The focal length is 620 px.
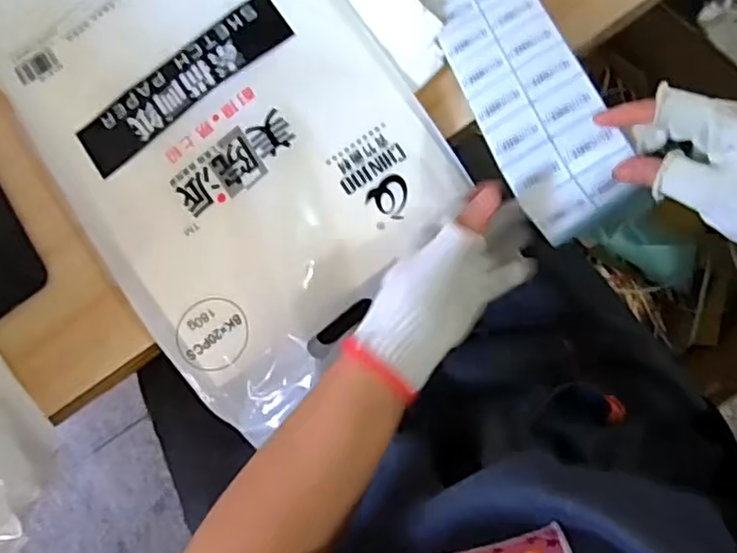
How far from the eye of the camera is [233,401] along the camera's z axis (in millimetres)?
528

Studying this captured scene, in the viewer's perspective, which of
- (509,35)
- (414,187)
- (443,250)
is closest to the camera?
(443,250)

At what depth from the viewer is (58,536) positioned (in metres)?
1.418

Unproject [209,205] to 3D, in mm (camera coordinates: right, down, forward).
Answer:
(-130, -61, 508)

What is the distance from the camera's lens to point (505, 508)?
341mm

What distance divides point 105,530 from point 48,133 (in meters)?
1.135

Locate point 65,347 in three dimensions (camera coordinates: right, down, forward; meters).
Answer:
(-0.255, 0.056, 0.539)

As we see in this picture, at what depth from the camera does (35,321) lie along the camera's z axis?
1.783 feet

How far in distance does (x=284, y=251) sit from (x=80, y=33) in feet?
0.889

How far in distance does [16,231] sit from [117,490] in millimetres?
1015

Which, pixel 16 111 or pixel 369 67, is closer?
pixel 369 67

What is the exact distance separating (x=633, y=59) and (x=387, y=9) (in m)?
0.624

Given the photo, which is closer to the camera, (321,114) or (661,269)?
(321,114)

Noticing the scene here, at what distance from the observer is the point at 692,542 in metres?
0.263

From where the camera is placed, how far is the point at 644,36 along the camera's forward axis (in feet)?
2.920

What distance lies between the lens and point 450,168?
489 millimetres

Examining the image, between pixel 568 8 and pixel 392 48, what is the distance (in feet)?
0.475

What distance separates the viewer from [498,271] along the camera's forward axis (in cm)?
48.3

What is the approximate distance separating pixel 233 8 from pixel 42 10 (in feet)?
0.607

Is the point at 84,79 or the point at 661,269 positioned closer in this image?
the point at 84,79

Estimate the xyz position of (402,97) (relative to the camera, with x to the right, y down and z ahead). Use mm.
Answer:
(27, -147, 486)

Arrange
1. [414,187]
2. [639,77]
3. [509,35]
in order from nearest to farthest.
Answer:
[509,35]
[414,187]
[639,77]

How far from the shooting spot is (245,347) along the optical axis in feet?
1.687
